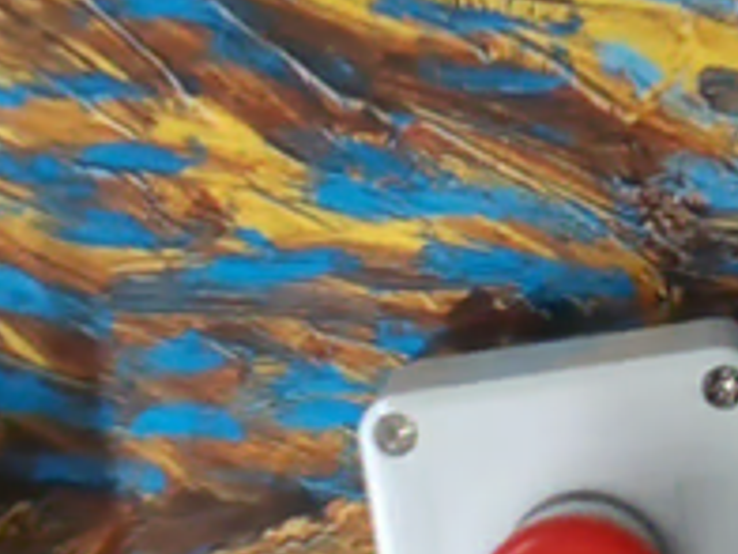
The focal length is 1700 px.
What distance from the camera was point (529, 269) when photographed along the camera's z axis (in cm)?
35.8

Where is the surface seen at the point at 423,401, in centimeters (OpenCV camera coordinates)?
(0.9, 2.1, 29.6)

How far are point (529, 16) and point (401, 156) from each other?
0.040 m

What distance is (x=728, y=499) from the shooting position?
0.946 ft

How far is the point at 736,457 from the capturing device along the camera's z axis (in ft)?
0.943

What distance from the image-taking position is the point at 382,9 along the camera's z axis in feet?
1.171

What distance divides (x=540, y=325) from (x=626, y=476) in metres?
0.073

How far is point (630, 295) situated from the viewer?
35.5 cm

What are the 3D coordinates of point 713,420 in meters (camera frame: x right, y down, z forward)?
(0.059, 0.025, 0.287)

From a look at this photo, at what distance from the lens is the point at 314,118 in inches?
14.24

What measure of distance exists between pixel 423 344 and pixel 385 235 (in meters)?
0.025

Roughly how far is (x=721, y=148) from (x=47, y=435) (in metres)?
0.157

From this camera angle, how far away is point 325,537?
1.223 feet

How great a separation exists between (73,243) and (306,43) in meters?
0.066

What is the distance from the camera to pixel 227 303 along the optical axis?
0.370m

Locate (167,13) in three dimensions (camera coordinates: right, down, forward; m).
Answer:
(-0.042, -0.055, 0.364)

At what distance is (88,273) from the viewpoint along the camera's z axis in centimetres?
37.4
